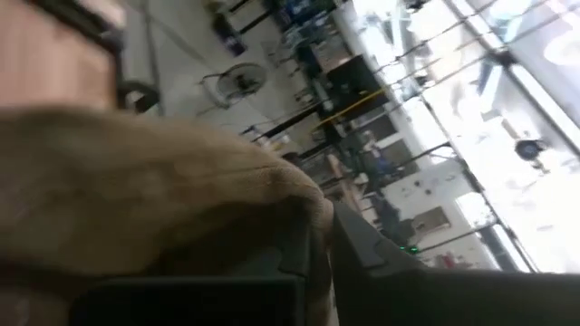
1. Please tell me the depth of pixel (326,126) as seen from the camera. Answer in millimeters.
About 2770 mm.
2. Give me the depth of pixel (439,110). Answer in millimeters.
Roughly 3840 mm from the viewpoint.
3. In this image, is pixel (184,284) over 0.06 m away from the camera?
no
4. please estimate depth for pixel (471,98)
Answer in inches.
It's 142.8 in away.
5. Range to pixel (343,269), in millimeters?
Depth: 75 mm.
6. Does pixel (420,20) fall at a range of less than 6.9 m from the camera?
yes
